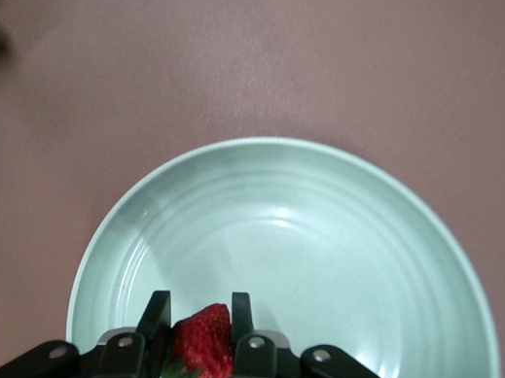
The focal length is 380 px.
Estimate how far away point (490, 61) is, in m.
0.19
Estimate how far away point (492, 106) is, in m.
0.19
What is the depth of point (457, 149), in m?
0.19
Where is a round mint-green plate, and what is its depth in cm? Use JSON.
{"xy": [344, 261], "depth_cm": 19.0}
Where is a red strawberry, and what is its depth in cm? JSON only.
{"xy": [198, 365], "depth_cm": 13.3}
